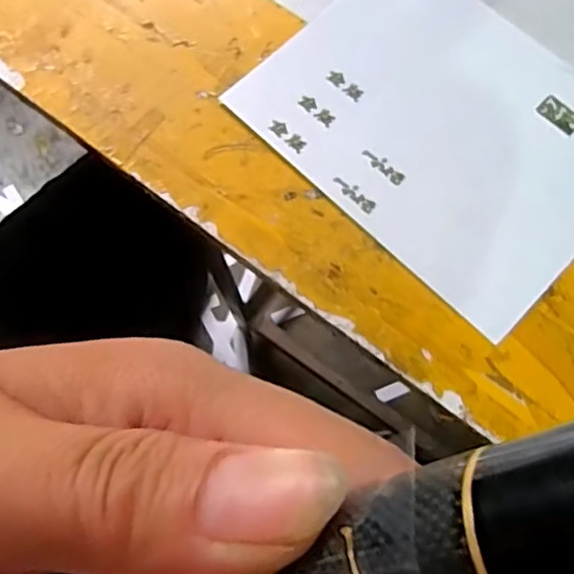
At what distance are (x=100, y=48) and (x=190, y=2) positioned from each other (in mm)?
49

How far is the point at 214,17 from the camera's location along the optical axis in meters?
0.314

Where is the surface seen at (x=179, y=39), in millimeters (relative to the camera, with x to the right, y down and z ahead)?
(-51, -118, 311)

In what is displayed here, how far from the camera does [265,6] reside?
315 mm

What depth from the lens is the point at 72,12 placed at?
12.51 inches

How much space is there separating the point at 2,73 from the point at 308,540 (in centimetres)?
29.7

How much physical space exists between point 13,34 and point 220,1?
101 mm

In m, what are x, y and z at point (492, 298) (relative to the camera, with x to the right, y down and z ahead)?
(0.087, 0.005, 0.273)

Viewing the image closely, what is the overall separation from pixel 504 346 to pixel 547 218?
61mm

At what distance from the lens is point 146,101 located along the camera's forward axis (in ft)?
0.993

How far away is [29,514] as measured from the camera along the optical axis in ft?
0.285

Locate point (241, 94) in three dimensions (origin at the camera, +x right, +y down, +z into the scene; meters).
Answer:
(-0.021, -0.089, 0.301)

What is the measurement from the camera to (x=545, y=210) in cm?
28.2

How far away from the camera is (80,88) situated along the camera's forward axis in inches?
12.05

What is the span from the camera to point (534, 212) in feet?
0.925

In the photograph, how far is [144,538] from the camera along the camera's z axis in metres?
0.085
